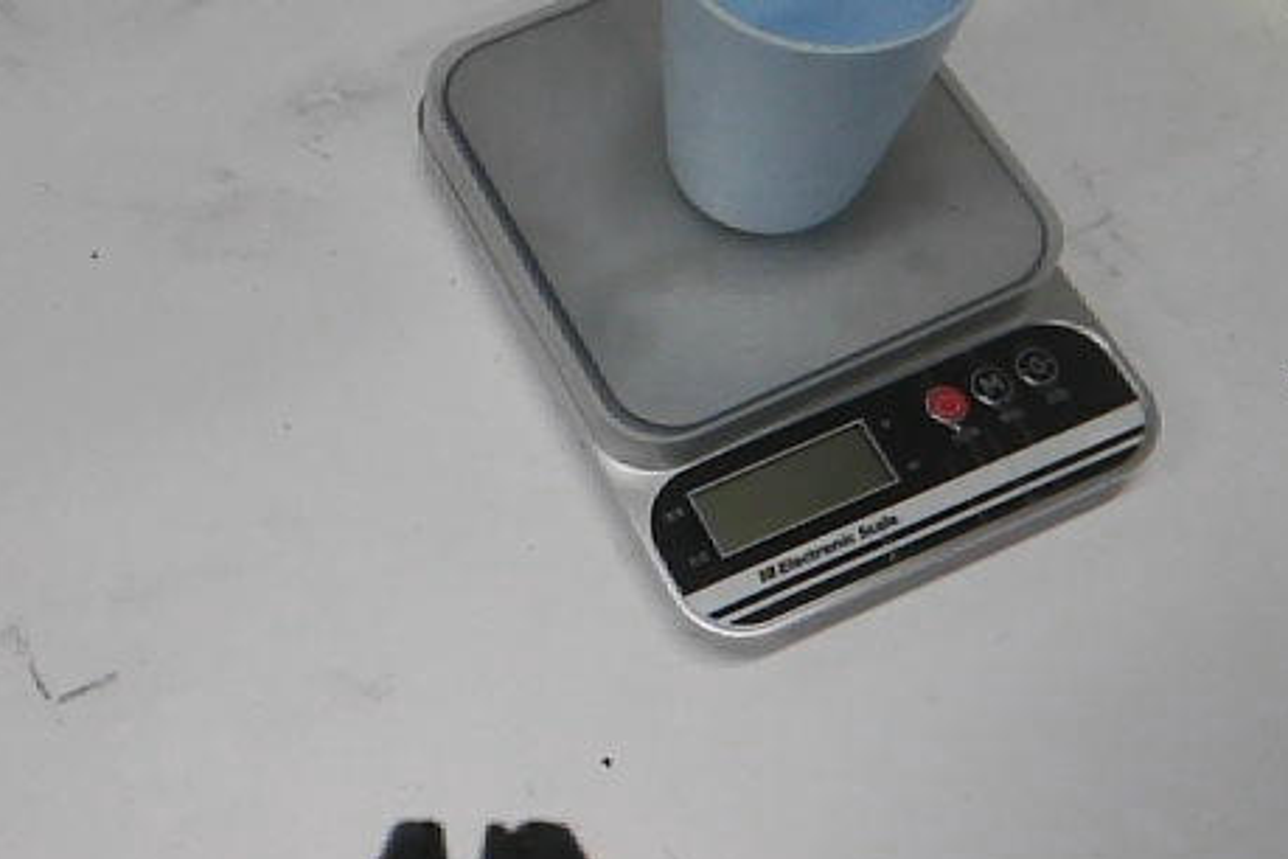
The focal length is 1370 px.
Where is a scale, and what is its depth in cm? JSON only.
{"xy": [834, 408], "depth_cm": 38.0}
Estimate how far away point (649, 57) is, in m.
0.40
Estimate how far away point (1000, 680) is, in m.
0.37
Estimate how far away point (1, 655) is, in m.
0.38
